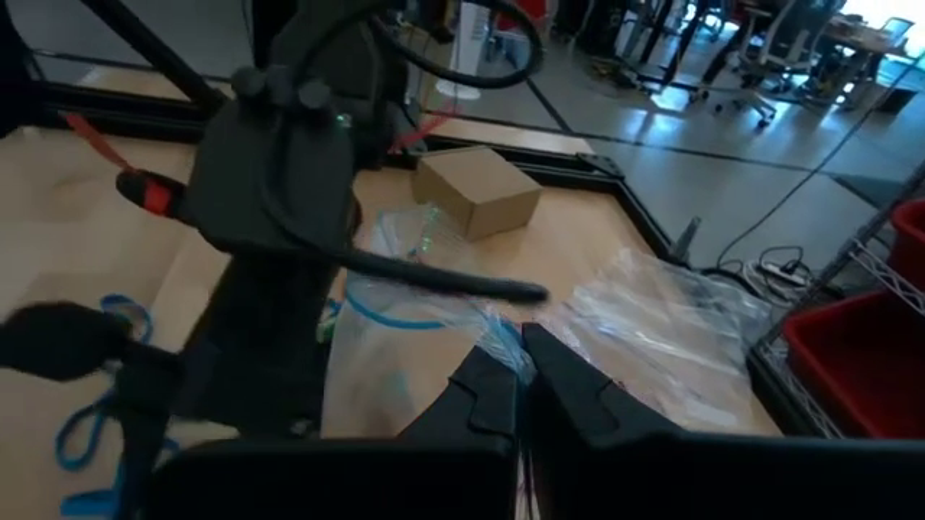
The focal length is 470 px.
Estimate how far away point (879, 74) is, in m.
4.071
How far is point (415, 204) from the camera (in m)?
0.553
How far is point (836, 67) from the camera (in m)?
4.197
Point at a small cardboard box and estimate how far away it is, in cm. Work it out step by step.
Position in the image: (486, 194)
Edges: (426, 155), (522, 225)
Span in the image = √((522 - 426)² + (225 - 155)²) = 119 px
Actual span ≈ 13.7 cm
Depth = focal length × actual span / span in the image = 470 × 13.7 / 119 = 54.1 cm
